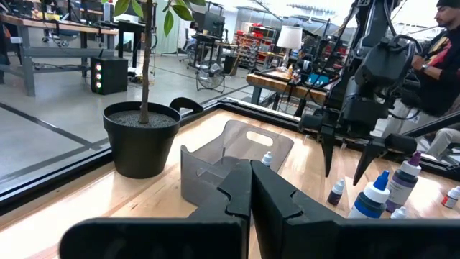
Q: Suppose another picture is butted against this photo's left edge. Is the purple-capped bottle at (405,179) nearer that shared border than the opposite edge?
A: no
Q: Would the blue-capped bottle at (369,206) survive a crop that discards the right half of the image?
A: no
